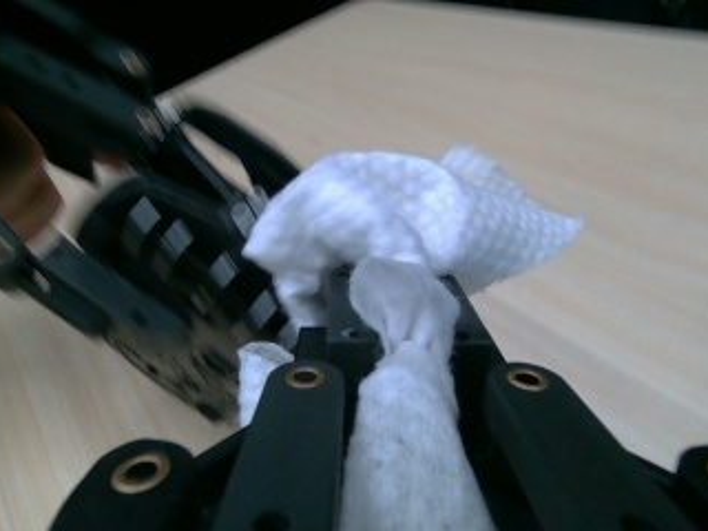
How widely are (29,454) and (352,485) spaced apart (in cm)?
21.8

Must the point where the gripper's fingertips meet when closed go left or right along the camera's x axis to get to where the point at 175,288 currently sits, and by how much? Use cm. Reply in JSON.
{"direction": "left", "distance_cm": 5.4}

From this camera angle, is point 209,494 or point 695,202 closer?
point 209,494

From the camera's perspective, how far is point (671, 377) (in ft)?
0.605

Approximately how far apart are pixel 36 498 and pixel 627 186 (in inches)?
12.62

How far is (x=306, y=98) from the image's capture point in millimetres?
422

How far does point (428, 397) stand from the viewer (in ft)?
0.228

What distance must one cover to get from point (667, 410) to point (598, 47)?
1.047 ft

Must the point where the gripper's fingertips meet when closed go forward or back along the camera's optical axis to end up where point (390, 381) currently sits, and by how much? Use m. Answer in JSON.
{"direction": "back", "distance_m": 0.041}

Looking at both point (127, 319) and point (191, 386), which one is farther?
point (191, 386)

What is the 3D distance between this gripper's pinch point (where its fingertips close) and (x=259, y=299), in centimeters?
3.0

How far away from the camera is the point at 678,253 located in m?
0.226

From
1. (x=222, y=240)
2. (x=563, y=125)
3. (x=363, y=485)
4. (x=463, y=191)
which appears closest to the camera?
(x=363, y=485)

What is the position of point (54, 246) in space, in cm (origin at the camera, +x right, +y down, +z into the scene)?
(-7.3, -0.5, 11.4)

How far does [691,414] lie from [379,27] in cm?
46.8

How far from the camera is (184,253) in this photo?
12.6 cm

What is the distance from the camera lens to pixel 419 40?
0.465 m

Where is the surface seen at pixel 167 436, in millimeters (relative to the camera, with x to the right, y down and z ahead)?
(-81, 74, 206)

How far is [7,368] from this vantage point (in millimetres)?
253

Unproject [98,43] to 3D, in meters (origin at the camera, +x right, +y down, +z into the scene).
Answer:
(-0.077, -0.067, 0.141)

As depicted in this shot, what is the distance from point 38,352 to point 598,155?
0.338 metres

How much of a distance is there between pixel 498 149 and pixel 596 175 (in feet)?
0.202

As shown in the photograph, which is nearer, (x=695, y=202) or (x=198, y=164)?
(x=198, y=164)

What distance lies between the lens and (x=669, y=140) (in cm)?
28.5

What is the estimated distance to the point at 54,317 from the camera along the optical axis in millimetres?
275

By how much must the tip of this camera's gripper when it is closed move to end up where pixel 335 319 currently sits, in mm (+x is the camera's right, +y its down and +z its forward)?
(-9, 3, -29)

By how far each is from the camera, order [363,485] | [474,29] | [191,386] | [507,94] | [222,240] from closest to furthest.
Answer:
1. [363,485]
2. [222,240]
3. [191,386]
4. [507,94]
5. [474,29]
